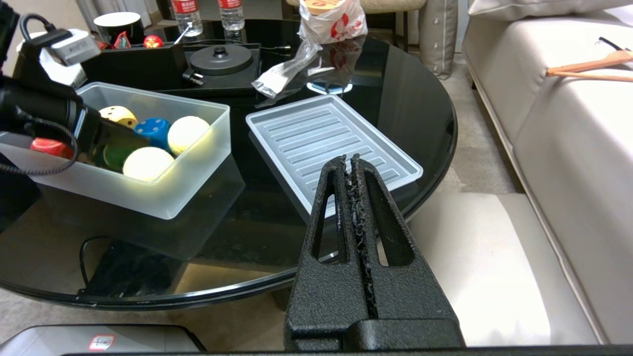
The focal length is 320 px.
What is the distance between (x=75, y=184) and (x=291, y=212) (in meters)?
0.29

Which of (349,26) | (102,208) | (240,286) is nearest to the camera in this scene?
(240,286)

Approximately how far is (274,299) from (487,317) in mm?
460

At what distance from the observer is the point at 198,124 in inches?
18.44

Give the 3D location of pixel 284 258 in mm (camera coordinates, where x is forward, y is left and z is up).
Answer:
(372, 39, -96)

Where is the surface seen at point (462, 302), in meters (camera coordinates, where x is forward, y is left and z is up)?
(0.645, -0.289, -0.256)

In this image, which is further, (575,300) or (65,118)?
(575,300)

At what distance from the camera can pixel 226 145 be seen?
49.5cm

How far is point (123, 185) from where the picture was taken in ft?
1.25

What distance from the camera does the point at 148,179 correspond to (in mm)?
399

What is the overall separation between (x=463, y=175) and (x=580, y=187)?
1.571 ft

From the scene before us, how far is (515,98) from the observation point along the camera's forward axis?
955 mm

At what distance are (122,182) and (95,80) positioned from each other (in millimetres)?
363

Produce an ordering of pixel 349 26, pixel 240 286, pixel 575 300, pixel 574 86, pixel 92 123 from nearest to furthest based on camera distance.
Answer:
1. pixel 240 286
2. pixel 92 123
3. pixel 575 300
4. pixel 574 86
5. pixel 349 26

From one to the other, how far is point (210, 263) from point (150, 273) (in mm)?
65

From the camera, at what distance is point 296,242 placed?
389 millimetres

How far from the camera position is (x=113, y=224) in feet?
1.35

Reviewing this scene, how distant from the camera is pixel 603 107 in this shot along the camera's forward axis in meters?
0.64

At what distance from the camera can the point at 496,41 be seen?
111.6 cm

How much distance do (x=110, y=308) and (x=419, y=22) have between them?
1.64 m

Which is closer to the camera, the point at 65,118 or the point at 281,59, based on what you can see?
the point at 65,118

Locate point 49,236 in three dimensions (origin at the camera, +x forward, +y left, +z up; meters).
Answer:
(0.397, 0.332, -0.076)
